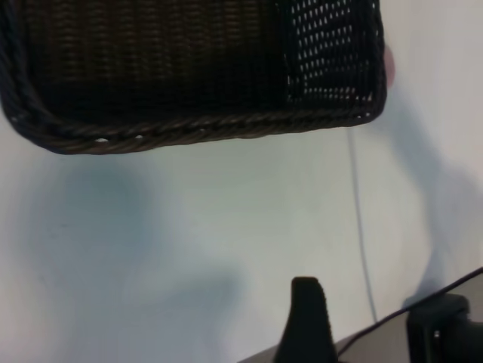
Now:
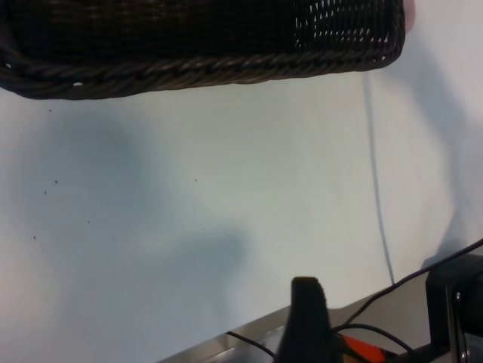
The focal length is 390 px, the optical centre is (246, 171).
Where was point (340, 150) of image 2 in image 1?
[328, 195]
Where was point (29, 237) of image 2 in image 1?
[44, 277]
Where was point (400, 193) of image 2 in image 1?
[382, 236]
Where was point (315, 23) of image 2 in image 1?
[305, 80]
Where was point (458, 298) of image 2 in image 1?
[437, 336]
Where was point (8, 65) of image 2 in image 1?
[40, 124]
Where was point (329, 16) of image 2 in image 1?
[318, 75]
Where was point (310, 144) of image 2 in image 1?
[301, 190]
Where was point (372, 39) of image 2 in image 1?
[357, 97]
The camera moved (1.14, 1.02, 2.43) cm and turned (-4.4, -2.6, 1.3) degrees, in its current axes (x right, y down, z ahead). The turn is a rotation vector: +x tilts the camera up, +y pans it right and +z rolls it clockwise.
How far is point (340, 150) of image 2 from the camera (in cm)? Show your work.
Same point in image 1: (328, 195)
Lens distortion: small
Corrected for the turn = (328, 195) rotated by (4.4, 2.6, -1.3) degrees = (347, 163)
Shift in y = 163 - 150 = 13 px
Pixels from centre = 163 - 171 = -8 px
Depth = (focal length * move down - pixels from centre * move ahead) / shift = (390 * 1.02 - (-8) * 2.43) / 13 = (397.8 - (-19.44)) / 13 = 417.24 / 13 = 32.1 cm
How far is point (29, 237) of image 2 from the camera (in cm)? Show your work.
Same point in image 1: (44, 277)
Lens distortion: small
Corrected for the turn = (44, 277) rotated by (4.4, 2.6, -1.3) degrees = (71, 248)
Shift in x = 71 - 29 = 42 px
Pixels from centre = 71 - 246 = -175 px
Depth = (focal length * move right - pixels from centre * move ahead) / shift = (390 * 1.14 - (-175) * 2.43) / 42 = (444.6 - (-425.25)) / 42 = 869.85 / 42 = 20.7 cm
